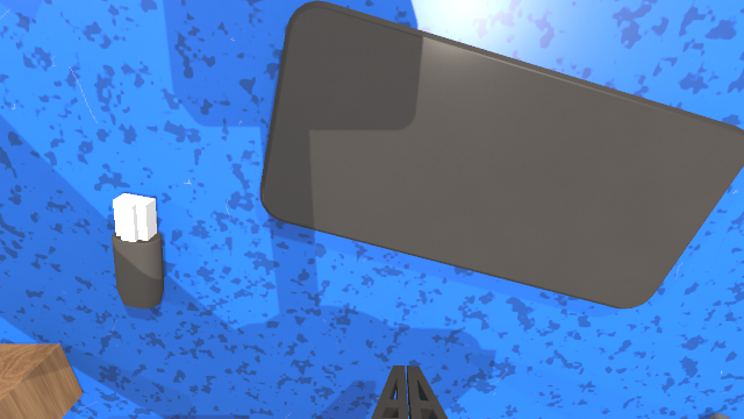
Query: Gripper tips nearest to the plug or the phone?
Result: the phone
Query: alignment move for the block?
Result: left by 157 mm / down by 21 mm
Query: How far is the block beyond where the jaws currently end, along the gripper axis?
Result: 10 mm
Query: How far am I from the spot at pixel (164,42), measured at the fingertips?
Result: 140 mm
